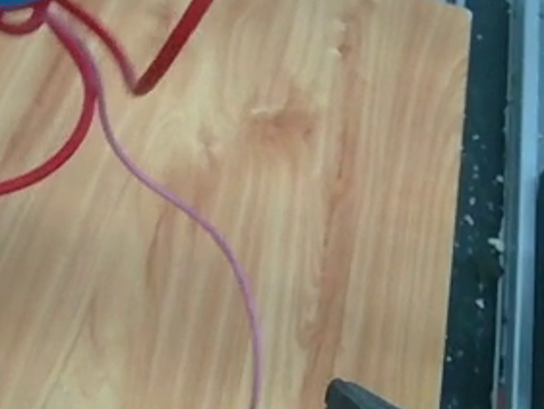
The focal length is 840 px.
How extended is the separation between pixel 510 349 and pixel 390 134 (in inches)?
5.91

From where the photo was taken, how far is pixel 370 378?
44.6 centimetres

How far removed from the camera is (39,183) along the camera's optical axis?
448mm

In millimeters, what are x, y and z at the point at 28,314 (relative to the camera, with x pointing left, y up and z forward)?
(121, -54, 402)

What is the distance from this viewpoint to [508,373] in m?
0.48

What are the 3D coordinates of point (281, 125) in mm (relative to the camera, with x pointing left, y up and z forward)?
(-3, 47, 529)

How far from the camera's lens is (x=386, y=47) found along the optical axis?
599 millimetres

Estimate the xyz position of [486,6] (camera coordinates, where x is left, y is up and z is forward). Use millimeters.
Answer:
(-152, 143, 682)

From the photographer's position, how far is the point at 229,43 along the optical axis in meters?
0.56

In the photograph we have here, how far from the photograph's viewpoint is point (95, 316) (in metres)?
0.41

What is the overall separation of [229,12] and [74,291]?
239mm

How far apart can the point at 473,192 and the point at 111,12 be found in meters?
0.26

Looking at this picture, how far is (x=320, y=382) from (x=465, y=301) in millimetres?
119

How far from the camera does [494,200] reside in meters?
0.57

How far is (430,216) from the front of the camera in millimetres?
523

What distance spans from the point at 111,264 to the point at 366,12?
28.0 centimetres

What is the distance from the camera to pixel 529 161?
0.58 meters
